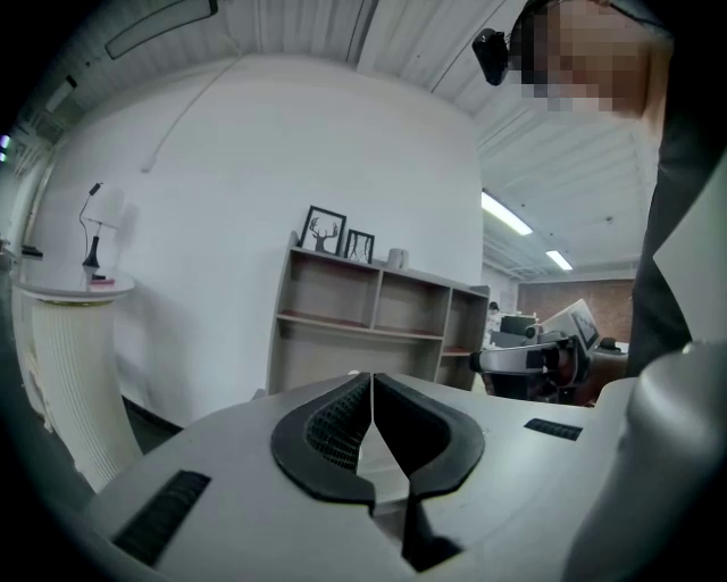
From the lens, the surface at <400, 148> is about 30.3 inches away.
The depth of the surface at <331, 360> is 25.6 inches.
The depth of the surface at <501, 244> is 117.0 inches.
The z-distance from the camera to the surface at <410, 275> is 24.0 inches.
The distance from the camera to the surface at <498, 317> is 115.5 inches.
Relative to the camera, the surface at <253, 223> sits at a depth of 22.8 inches.
